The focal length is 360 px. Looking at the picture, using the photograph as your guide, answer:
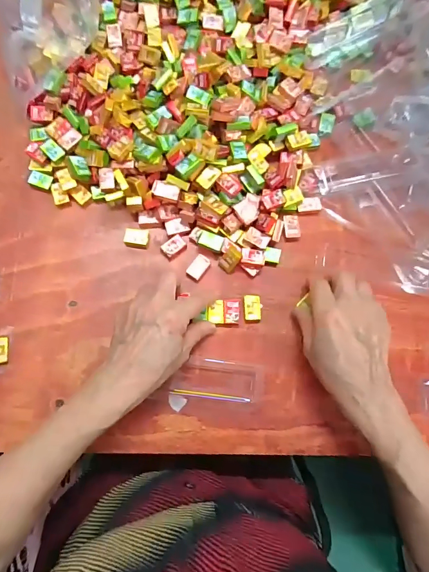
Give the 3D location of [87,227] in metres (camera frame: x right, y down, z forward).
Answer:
(-0.142, -0.065, 0.402)

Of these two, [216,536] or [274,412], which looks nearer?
[216,536]

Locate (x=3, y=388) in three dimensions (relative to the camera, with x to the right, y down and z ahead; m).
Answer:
(-0.211, 0.103, 0.352)

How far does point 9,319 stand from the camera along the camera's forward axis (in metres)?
0.364

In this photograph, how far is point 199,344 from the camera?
375mm

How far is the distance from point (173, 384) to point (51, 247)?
20.1 centimetres

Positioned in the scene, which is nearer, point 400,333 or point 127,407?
point 127,407

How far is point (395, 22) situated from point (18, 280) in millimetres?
539

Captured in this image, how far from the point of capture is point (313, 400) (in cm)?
37.1

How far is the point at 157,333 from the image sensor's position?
12.44 inches

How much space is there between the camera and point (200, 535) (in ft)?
0.929

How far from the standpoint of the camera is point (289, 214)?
0.412 metres

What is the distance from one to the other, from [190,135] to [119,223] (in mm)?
123

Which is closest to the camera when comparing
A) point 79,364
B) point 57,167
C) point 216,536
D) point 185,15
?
point 216,536

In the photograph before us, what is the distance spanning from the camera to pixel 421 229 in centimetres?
40.5

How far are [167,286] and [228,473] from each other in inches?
10.54

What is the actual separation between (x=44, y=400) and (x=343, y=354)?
11.31 inches

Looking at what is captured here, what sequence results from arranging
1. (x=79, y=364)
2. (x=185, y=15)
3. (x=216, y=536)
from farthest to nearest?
(x=185, y=15) → (x=79, y=364) → (x=216, y=536)

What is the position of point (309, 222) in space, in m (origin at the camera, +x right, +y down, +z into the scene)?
(0.106, -0.071, 0.416)

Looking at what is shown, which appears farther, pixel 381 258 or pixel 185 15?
pixel 185 15

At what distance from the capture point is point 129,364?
0.308m

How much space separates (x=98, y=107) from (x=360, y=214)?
321mm

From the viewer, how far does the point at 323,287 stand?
34.8cm
